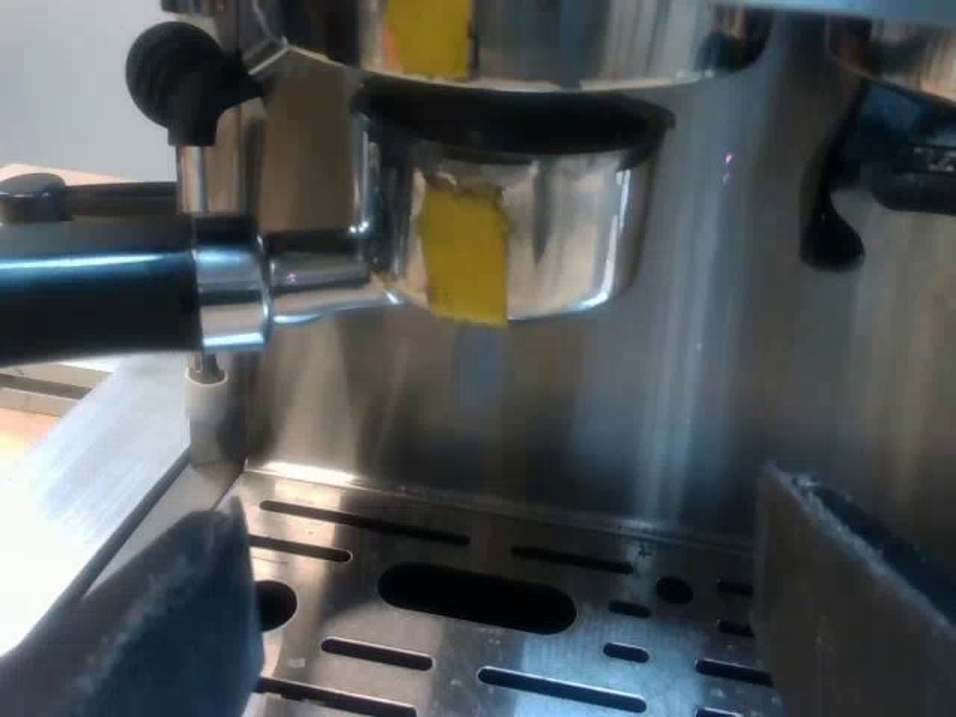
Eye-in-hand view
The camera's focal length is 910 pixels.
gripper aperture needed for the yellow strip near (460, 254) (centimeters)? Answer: 1.6 cm or so.
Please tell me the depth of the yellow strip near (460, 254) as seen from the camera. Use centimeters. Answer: Depth: 16.4 cm.
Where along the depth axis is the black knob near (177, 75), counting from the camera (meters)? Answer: About 0.232 m.
